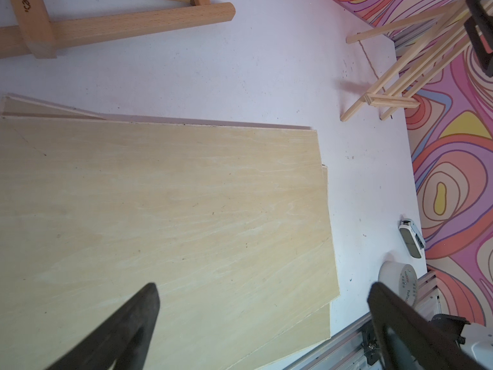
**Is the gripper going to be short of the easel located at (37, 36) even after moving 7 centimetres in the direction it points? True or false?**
true

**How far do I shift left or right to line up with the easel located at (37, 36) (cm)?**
19.8 centimetres left

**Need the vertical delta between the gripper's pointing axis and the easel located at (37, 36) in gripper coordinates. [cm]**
10.3 centimetres up

